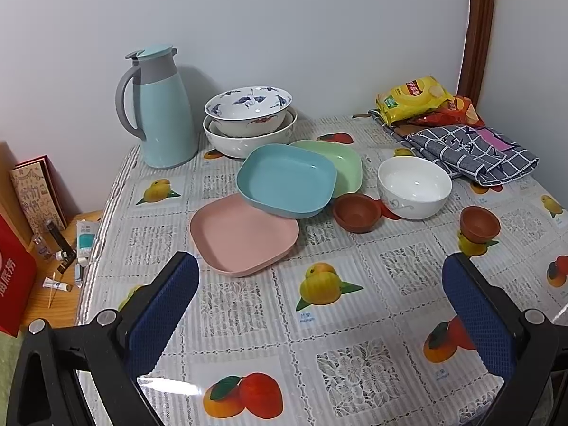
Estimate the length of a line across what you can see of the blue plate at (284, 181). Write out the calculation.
Real size ≈ 14.4 cm
Opposite edges: (240, 168), (332, 193)
Size in the image = √((332 − 240)² + (193 − 168)²) = 95 px
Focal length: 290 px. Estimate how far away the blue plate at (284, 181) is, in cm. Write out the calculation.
Depth = focal length × real size / size in the image = 290 × 14.4 / 95 = 44.0 cm
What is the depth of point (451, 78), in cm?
83.2
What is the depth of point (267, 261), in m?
0.346
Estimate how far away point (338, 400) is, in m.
0.228
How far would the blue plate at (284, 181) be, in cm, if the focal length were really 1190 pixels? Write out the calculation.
Depth = focal length × real size / size in the image = 1190 × 14.4 / 95 = 180.4 cm
